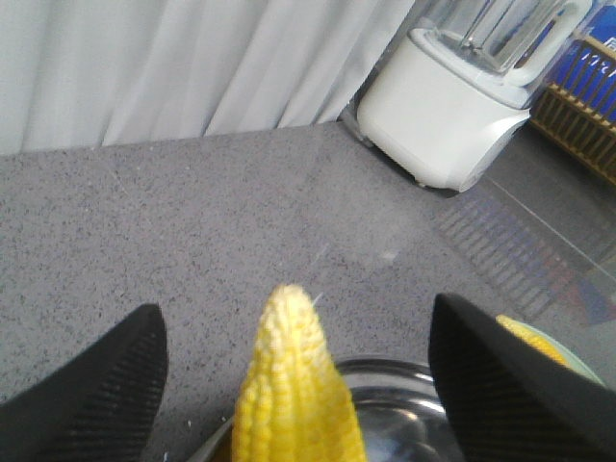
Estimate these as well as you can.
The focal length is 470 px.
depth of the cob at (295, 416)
Approximately 133 mm.
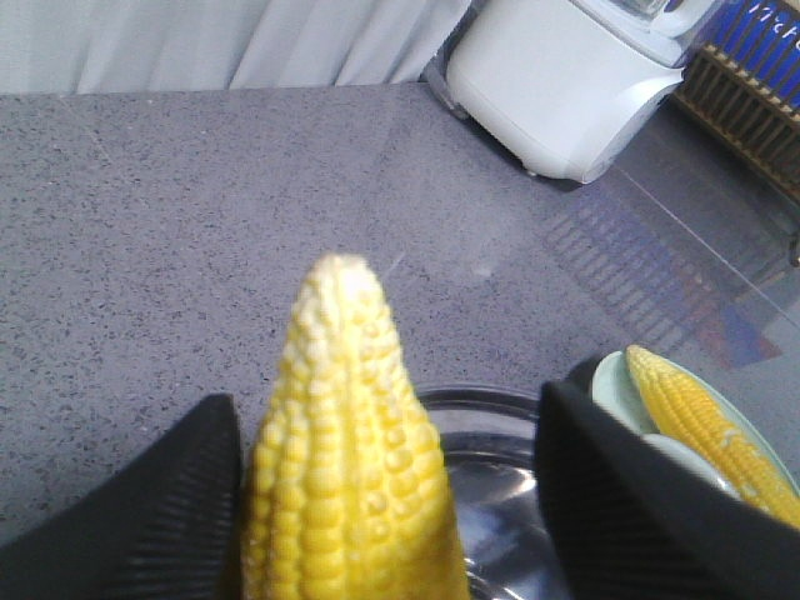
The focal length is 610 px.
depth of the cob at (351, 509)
Approximately 98 mm.
